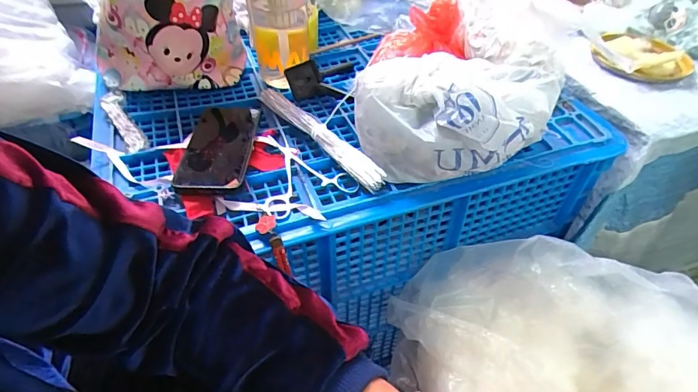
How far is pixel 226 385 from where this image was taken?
30.8 cm

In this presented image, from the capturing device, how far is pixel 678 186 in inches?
25.26

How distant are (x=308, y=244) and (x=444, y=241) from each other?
20.0 cm

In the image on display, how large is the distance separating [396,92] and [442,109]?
0.056 meters

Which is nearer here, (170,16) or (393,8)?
(170,16)

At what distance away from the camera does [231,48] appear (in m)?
0.645

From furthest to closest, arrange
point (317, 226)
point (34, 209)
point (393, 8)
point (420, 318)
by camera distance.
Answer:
point (393, 8) > point (420, 318) > point (317, 226) > point (34, 209)

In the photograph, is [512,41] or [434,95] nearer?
[434,95]

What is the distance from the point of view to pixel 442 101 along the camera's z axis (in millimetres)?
463

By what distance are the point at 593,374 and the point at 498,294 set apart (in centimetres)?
19.0

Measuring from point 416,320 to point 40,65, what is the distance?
77.2cm

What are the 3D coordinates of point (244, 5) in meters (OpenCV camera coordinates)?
(-0.177, -0.321, 0.720)

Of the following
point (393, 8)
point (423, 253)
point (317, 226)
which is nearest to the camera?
point (317, 226)

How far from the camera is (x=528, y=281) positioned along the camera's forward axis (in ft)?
1.614

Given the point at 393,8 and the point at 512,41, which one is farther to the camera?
the point at 393,8

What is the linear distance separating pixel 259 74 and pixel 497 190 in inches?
15.80

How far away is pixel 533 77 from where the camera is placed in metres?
0.507

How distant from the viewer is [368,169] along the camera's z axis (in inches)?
19.70

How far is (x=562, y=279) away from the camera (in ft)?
1.583

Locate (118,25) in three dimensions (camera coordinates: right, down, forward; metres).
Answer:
(-0.293, -0.217, 0.541)

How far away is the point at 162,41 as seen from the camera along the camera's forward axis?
0.551m

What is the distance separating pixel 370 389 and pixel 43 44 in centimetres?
87.7

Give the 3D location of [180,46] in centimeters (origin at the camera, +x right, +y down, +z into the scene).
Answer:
(-22.3, -19.8, 56.3)
